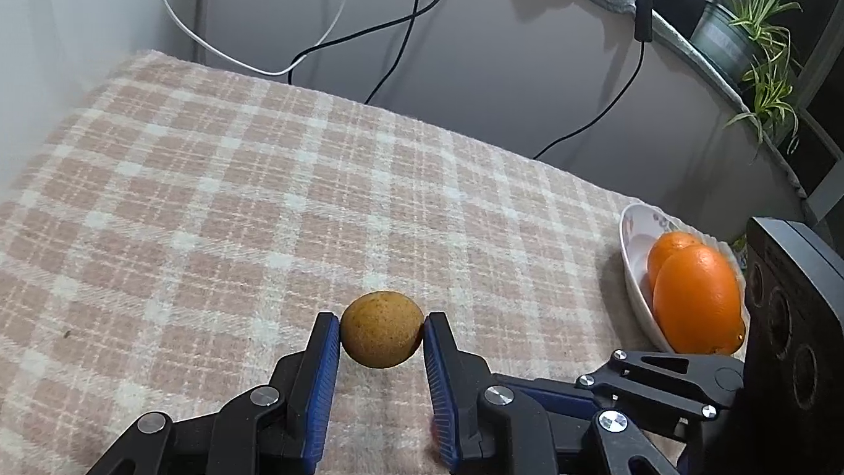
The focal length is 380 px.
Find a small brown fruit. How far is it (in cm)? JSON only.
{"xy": [380, 324], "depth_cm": 11.4}
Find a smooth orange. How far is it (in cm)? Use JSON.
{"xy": [696, 294], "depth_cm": 16.7}
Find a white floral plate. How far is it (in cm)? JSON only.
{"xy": [641, 224], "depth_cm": 28.5}
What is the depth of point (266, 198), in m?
0.20
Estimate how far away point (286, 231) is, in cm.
19.0
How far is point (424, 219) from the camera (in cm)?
22.7
